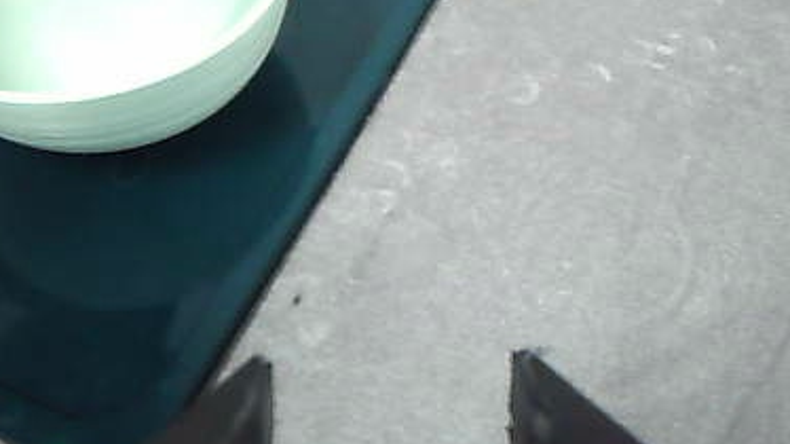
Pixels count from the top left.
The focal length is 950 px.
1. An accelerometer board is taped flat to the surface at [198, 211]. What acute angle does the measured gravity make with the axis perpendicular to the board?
About 2 degrees.
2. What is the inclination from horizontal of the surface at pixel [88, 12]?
About 40 degrees.
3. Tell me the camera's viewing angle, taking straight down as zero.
About 34 degrees.
